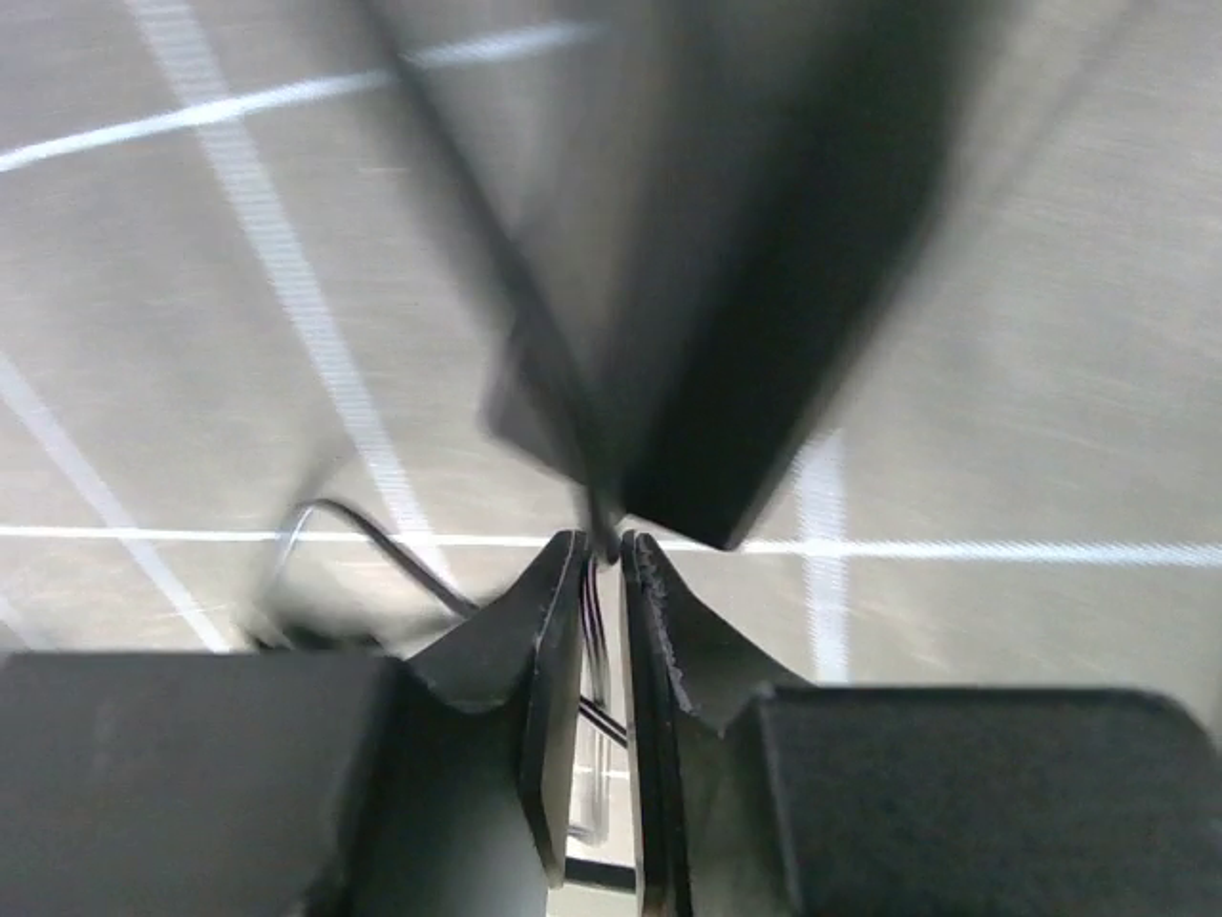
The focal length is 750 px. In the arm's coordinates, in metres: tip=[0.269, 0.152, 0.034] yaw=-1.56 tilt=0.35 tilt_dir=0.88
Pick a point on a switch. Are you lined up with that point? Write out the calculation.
Switch: pixel (764, 287)
Spot straight below the gripper: (628, 479)
Gap right in the picture ≈ 0.024 m
Gap up in the picture ≈ 0.049 m
Picture right, in the arm's axes = (cos(yaw), sin(yaw)) = (cos(-1.56), sin(-1.56)) = (0.011, -1.000)
Picture up, in the arm's axes = (-sin(yaw), cos(yaw)) = (1.000, 0.011)
Move = gap right * picture right + gap up * picture up = 0.024 * (0.011, -1.000) + 0.049 * (1.000, 0.011) = (0.049, -0.023) m
Target = tip + move = (0.269, 0.152) + (0.049, -0.023) = (0.318, 0.129) m
Length of the move = sqrt(0.049^2 + (-0.023)^2) = 0.054 m
Lined up (within 0.02 m)? 0.054 >= 0.02, so no
